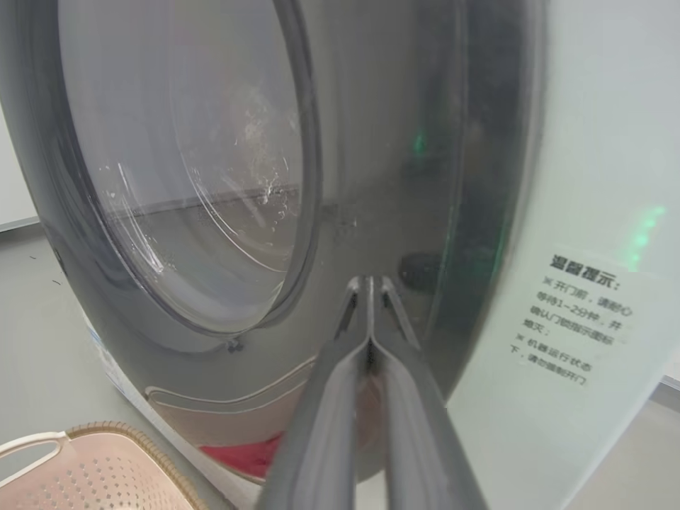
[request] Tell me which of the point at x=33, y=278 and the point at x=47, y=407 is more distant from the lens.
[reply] The point at x=33, y=278.
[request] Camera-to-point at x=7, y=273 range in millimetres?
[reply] ~869mm.
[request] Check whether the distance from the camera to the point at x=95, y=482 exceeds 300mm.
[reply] Yes.
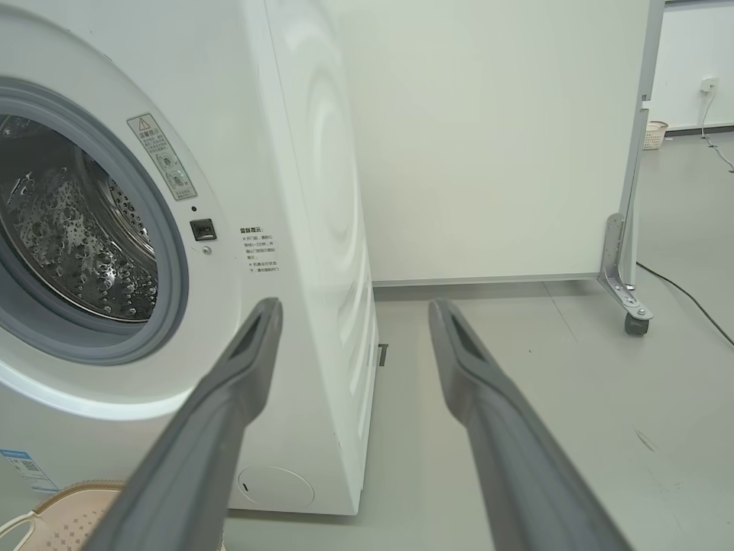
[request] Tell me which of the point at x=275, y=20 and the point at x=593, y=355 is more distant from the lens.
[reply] The point at x=593, y=355.
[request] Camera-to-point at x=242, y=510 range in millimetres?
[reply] ~538mm.
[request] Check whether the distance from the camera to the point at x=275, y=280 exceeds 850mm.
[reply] No.
